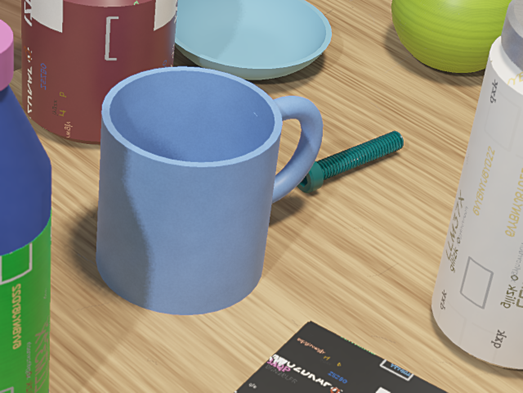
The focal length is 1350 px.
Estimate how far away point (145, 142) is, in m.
0.58
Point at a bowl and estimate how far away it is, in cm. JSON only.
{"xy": [251, 35], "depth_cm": 73.8}
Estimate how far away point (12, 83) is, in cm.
68.2
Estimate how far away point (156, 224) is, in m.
0.53
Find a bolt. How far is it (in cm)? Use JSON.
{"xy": [350, 160], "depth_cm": 64.0}
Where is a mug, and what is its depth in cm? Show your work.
Position in the image: (193, 209)
Edge pixels: (152, 310), (228, 73)
Size in pixels = sqrt((228 - 152)^2 + (310 - 73)^2) = 249 px
Real size: about 10.4 cm
Distance from the camera = focal length * real size / size in pixels = 1350 * 10.4 / 249 = 56.4 cm
